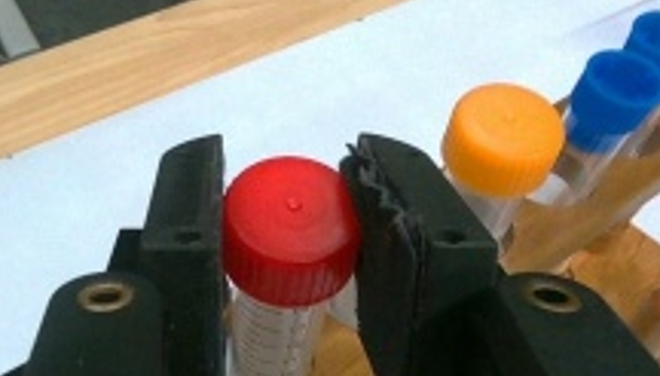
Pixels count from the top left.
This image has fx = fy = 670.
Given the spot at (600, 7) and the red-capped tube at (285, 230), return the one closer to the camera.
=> The closer one is the red-capped tube at (285, 230).
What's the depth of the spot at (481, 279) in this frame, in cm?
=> Close to 7.6 centimeters.
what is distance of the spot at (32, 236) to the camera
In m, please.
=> The spot at (32, 236) sits about 0.257 meters away.
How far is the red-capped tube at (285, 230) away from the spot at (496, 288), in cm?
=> It's about 2.6 centimeters.
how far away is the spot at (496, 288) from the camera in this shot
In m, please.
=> The depth is 0.075 meters.
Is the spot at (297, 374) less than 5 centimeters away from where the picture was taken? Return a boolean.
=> false
